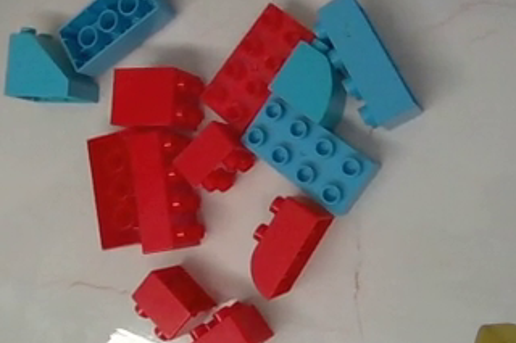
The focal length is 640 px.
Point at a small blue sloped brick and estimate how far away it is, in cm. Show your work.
Pixel: (357, 53)
Opposite edges: (328, 4), (398, 123)
Size in pixels = sqrt((398 - 328)^2 + (123 - 4)^2) = 138 px
Actual size ≈ 6.6 cm
Depth = focal length * actual size / size in pixels = 640 * 6.6 / 138 = 30.6 cm
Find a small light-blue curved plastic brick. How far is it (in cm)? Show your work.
Pixel: (307, 82)
Opposite edges: (287, 61), (344, 101)
Size in pixels = sqrt((344 - 287)^2 + (101 - 61)^2) = 70 px
Actual size ≈ 3.4 cm
Depth = focal length * actual size / size in pixels = 640 * 3.4 / 70 = 31.1 cm
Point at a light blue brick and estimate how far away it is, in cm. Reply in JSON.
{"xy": [39, 74], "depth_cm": 37.3}
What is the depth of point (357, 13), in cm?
29.8
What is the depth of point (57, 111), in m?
0.403
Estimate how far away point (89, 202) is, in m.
0.385
